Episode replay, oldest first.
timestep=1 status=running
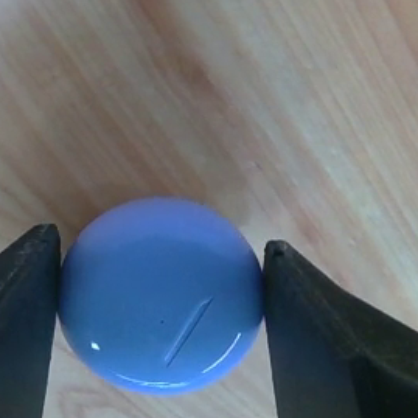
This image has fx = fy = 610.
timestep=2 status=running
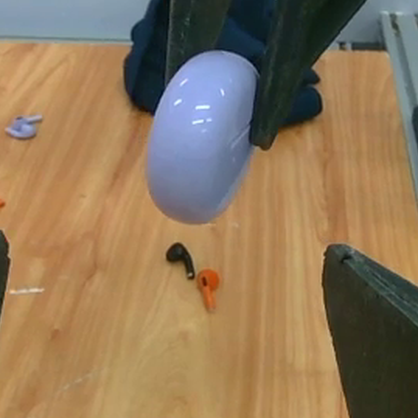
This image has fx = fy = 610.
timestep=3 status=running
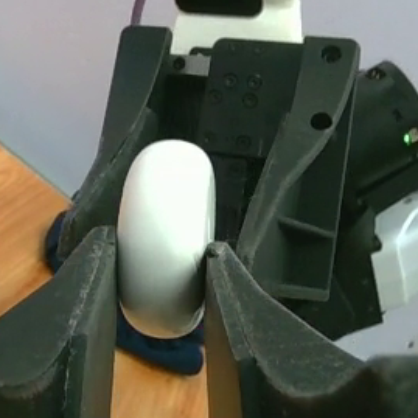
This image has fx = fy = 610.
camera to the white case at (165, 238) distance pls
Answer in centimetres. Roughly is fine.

13

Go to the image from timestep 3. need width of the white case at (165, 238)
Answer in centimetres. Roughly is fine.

2

